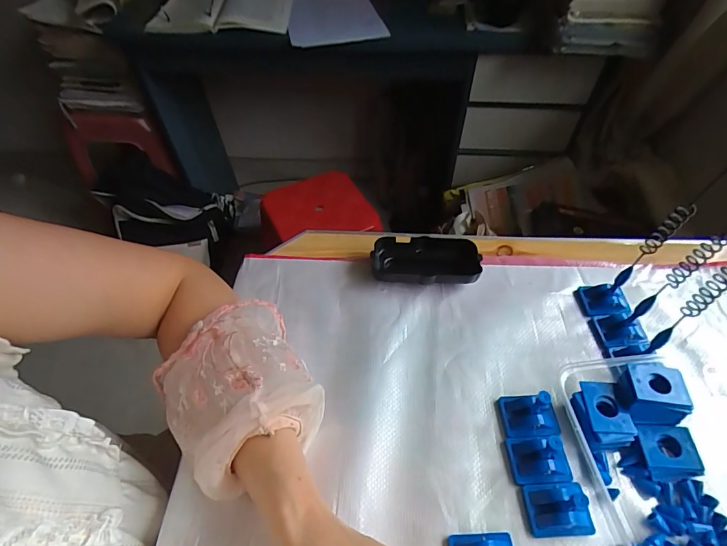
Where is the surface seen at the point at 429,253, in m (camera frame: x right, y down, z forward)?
(0.073, -0.022, 0.457)

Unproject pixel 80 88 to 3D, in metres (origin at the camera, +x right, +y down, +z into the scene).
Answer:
(-0.818, -0.532, 1.205)

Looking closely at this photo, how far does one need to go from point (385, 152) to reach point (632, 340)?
46.20 inches

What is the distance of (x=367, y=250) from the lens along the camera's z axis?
0.467 meters

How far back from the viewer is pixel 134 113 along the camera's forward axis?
1.235 m

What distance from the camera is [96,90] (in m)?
1.194

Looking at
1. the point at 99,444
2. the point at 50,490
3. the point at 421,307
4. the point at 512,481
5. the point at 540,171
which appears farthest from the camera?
the point at 540,171

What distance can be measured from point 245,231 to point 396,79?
71.6cm

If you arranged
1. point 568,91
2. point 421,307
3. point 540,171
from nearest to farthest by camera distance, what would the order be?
point 421,307 < point 568,91 < point 540,171

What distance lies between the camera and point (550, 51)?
91.6 centimetres

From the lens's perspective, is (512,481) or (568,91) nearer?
(512,481)

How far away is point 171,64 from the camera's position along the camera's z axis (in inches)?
42.80

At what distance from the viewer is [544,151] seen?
1.213 meters

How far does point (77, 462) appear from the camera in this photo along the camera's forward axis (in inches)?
10.21

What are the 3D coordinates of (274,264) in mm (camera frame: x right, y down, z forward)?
(-98, -10, 459)

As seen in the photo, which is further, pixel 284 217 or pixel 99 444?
pixel 284 217

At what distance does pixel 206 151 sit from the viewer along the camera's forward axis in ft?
4.752

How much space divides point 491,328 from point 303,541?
0.256 metres

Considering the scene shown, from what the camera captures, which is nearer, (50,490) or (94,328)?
(50,490)

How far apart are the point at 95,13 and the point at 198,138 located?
0.393 metres

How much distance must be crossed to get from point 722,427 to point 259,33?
43.19 inches

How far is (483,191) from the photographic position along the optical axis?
1.209m

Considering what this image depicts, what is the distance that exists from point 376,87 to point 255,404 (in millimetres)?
1008
